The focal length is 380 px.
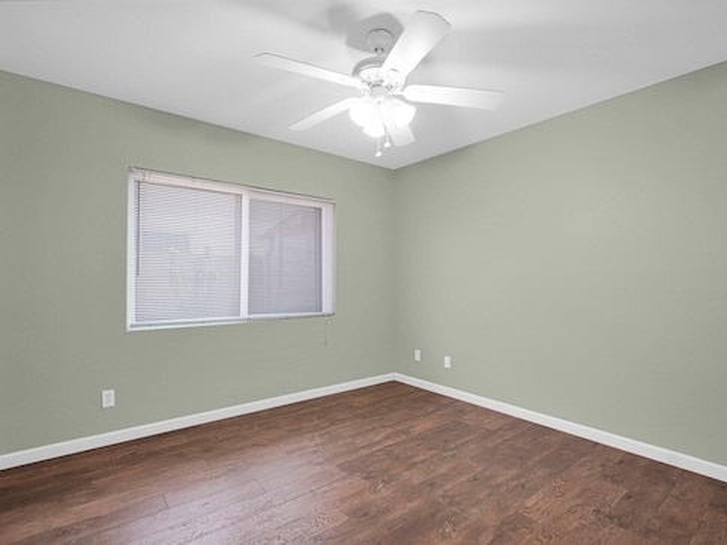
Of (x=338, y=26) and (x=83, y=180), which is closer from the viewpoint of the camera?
(x=338, y=26)

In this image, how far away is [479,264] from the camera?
355 cm

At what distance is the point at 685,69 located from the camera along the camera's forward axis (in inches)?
91.8

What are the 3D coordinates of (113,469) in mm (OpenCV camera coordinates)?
(-1525, 1196, 2304)

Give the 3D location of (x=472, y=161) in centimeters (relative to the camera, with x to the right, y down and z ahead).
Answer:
(102, -105, 361)

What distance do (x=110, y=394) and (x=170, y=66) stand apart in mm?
2196

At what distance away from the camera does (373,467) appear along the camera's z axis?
2.37m

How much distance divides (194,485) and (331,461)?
2.63 feet

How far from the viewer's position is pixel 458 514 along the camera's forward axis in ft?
6.29

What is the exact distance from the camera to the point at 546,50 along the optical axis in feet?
6.97

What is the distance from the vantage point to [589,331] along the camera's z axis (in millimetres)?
2833

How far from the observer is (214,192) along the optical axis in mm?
3208

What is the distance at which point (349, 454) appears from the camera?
2.55 metres

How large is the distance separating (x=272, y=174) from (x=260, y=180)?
0.14 m

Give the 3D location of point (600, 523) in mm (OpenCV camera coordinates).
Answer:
(1141, 1213, 1856)

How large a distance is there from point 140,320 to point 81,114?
1.47 m

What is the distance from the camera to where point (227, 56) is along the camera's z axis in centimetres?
218

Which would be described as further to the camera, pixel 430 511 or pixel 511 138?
pixel 511 138

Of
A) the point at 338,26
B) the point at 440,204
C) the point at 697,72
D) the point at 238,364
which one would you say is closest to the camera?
the point at 338,26

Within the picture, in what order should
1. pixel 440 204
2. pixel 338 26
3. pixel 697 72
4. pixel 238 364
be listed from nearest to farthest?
pixel 338 26 < pixel 697 72 < pixel 238 364 < pixel 440 204

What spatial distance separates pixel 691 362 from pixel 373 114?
2447mm

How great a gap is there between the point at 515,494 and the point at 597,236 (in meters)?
1.86

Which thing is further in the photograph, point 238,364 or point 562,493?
point 238,364
